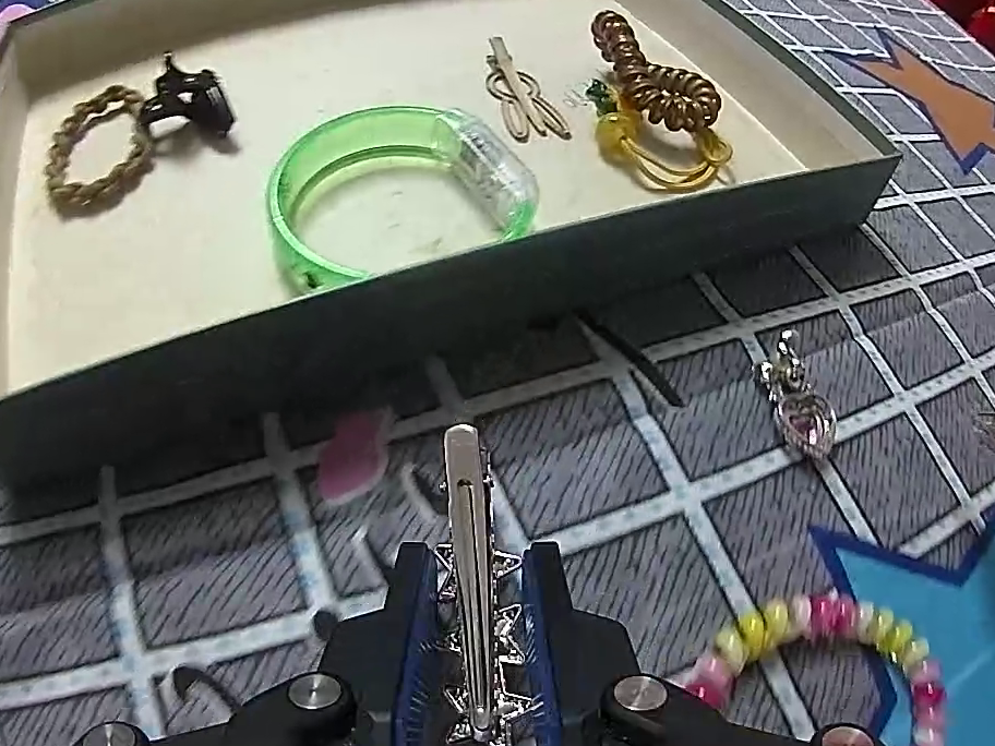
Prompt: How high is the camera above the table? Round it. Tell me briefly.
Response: It's 0.14 m up.

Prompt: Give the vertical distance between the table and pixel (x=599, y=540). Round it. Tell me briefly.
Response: Its height is 0.00 m.

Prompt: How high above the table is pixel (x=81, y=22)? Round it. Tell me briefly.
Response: It's 0.02 m up.

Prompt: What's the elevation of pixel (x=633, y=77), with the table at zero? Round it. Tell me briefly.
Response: It's 0.02 m up.

